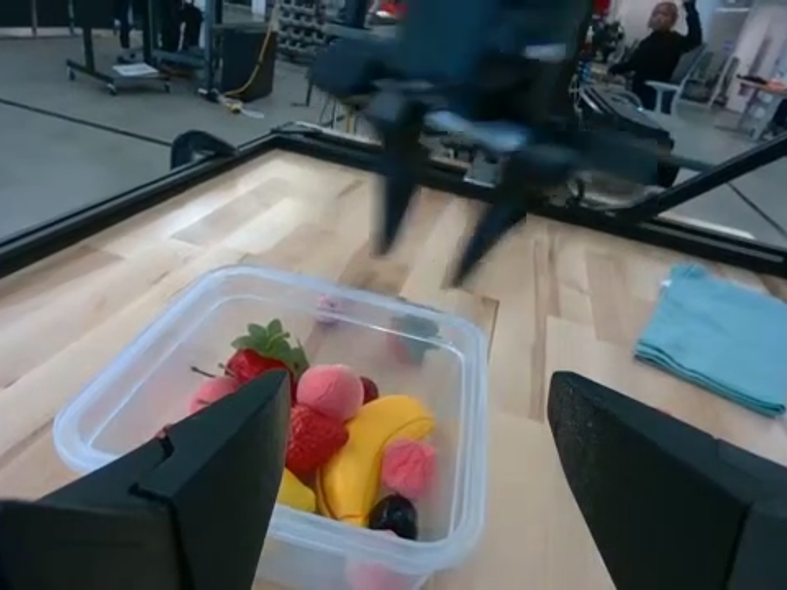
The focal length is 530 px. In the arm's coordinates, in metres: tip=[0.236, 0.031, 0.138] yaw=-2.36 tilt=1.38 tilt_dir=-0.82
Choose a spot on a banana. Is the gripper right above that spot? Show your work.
Banana: at (392, 418)
Spot straight below the gripper: below the picture
Gap right in the picture ≈ 0.022 m
Gap up in the picture ≈ 0.144 m
Picture right, in the arm's axes = (cos(yaw), sin(yaw)) = (cos(-2.36), sin(-2.36)) = (-0.710, -0.704)
Picture up, in the arm's axes = (-sin(yaw), cos(yaw)) = (0.704, -0.710)
Move = gap right × picture right + gap up × picture up = 0.022 × (-0.710, -0.704) + 0.144 × (0.704, -0.710) = (0.086, -0.118) m
Target = tip + move = (0.236, 0.031) + (0.086, -0.118) = (0.322, -0.087) m
Distance to move = √(0.086² + (-0.118)²) = 0.146 m
Lined up (within 0.02 m)? 0.146 ≥ 0.02, so no
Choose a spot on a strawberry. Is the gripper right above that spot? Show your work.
Strawberry: at (315, 431)
Spot straight below the gripper: below the picture
Gap right in the picture ≈ -0.021 m
Gap up in the picture ≈ 0.124 m
Picture right, in the arm's axes = (cos(yaw), sin(yaw)) = (cos(-2.36), sin(-2.36)) = (-0.710, -0.704)
Picture up, in the arm's axes = (-sin(yaw), cos(yaw)) = (0.704, -0.710)
Move = gap right × picture right + gap up × picture up = -0.021 × (-0.710, -0.704) + 0.124 × (0.704, -0.710) = (0.102, -0.073) m
Target = tip + move = (0.236, 0.031) + (0.102, -0.073) = (0.338, -0.042) m
Distance to move = √(0.102² + (-0.073)²) = 0.125 m
Lined up (within 0.02 m)? 0.125 ≥ 0.02, so no
